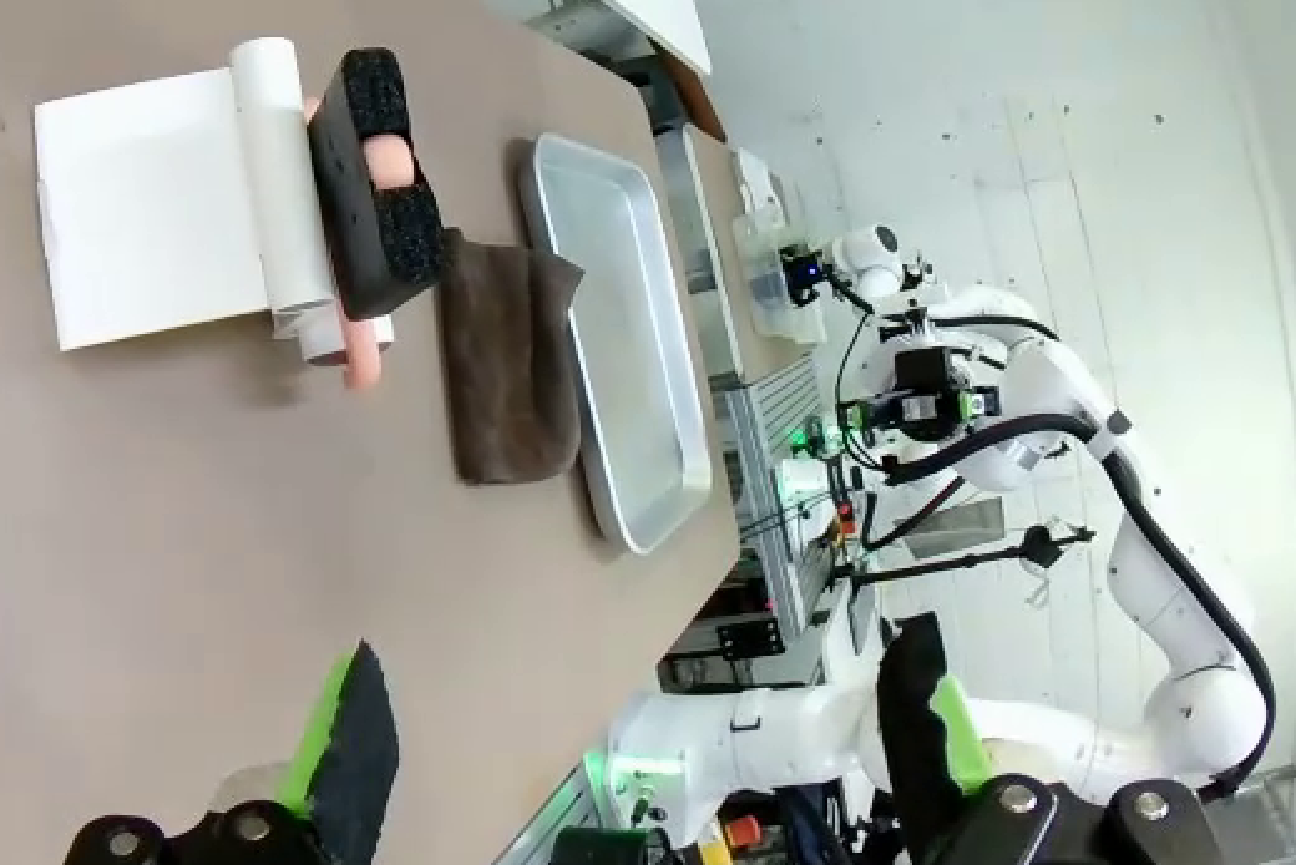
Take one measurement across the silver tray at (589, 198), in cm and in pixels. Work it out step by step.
Real span ≈ 36.1 cm
Opposite edges: (576, 143), (667, 537)
Apparent span = √((667 − 576)² + (537 − 143)²) = 404 px
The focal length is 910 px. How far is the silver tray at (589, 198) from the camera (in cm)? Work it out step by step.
Distance from the camera = focal length × real span / apparent span = 910 × 36.1 / 404 = 81.3 cm
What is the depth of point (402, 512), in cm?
49.6
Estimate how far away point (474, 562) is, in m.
0.551
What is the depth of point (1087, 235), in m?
3.033
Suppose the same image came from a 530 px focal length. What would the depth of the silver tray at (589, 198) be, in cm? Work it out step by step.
Distance from the camera = focal length × real span / apparent span = 530 × 36.1 / 404 = 47.4 cm
